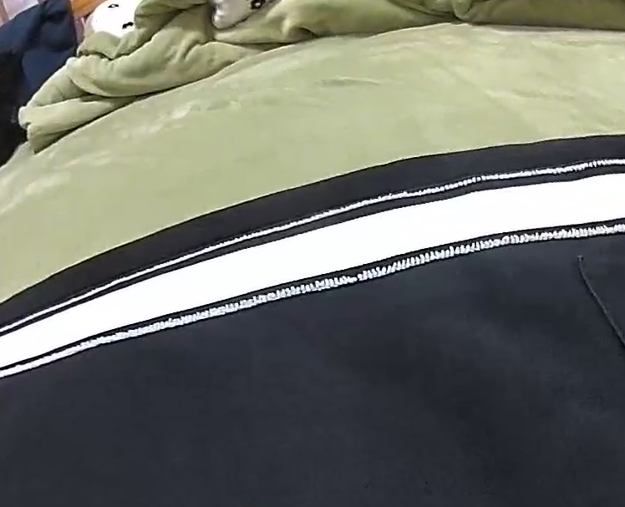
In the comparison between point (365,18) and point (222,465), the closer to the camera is point (222,465).
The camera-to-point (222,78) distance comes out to 0.698 m.
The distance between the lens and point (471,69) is 0.456 m.
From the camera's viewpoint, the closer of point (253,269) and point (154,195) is point (253,269).
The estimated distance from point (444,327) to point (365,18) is 0.643 m.
